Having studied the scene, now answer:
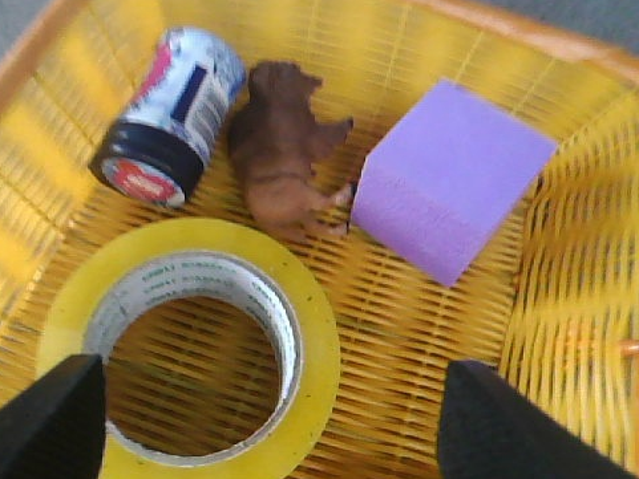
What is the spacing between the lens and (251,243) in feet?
0.88

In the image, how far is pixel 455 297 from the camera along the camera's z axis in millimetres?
322

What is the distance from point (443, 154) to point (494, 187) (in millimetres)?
26

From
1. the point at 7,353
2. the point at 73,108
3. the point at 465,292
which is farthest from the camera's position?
the point at 465,292

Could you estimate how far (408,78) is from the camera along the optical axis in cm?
34.7

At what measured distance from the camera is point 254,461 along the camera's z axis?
22.5 centimetres

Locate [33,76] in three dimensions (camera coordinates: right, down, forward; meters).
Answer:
(-0.121, -0.069, 0.272)

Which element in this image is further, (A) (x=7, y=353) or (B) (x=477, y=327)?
(B) (x=477, y=327)

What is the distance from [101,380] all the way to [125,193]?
0.21 m

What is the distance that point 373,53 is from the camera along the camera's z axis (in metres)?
0.34

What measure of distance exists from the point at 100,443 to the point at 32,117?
210 mm

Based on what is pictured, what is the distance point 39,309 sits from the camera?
286 millimetres

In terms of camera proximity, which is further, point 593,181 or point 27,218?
point 593,181

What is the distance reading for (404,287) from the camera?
1.051 feet

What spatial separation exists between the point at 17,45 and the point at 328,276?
0.563ft

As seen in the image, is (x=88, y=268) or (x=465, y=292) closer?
(x=88, y=268)

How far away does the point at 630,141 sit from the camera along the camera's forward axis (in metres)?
0.33

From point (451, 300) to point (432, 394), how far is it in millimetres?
49

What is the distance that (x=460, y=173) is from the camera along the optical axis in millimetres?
281

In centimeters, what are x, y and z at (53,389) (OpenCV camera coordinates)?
(-4.1, 2.3, 9.9)

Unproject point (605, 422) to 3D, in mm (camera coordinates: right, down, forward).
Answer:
(108, 70, 258)

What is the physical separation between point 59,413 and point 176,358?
20.1 cm

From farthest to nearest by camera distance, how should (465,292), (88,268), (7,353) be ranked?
(465,292) > (7,353) > (88,268)
